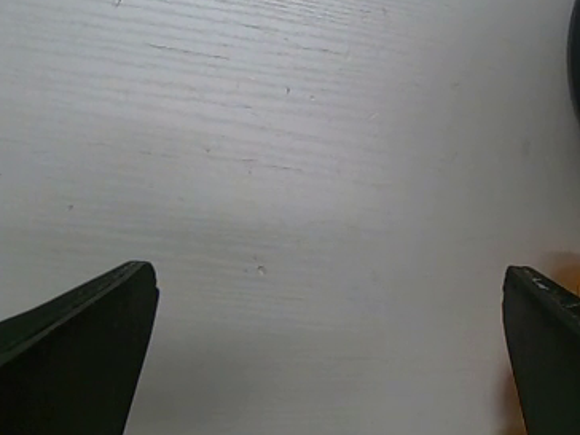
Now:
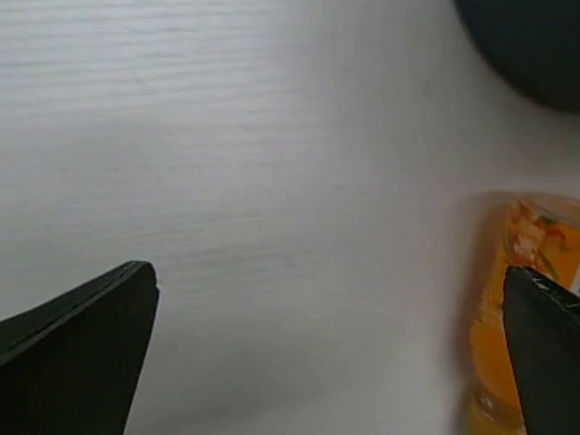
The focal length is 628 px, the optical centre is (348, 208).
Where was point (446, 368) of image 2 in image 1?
[494, 408]
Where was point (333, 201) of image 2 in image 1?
[426, 230]
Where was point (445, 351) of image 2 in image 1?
[496, 391]
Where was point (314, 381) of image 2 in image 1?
[375, 392]
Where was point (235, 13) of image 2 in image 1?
[377, 47]
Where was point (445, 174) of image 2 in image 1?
[528, 227]
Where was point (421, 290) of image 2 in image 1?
[486, 329]
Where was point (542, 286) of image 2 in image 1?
on the gripper
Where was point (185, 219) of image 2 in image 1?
[296, 218]
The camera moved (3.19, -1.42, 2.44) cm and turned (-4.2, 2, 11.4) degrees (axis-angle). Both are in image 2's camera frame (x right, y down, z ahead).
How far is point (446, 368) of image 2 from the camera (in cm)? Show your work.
Same point in image 1: (494, 408)
Lens distortion: small
Without the rotation = (494, 408) rotated by (4.2, -2, -11.4) degrees = (500, 328)
Disparity in x = 500 - 446 = 54 px
Pixels from centre = 500 - 348 = 152 px
Depth = (focal length × move right - pixels from centre × move ahead) / disparity = (628 × 3.19 - 152 × 2.44) / 54 = (2003.32 - 370.88) / 54 = 1632.44 / 54 = 30.2 cm
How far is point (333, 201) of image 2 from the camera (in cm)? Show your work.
Same point in image 1: (426, 230)
Lens distortion: small
Without the rotation = (426, 230) rotated by (4.2, -2, -11.4) degrees = (402, 171)
Disparity in x = 402 - 333 = 69 px
Pixels from centre = 402 - 348 = 54 px
Depth = (focal length × move right - pixels from centre × move ahead) / disparity = (628 × 3.19 - 54 × 2.44) / 69 = (2003.32 - 131.76) / 69 = 1871.56 / 69 = 27.1 cm
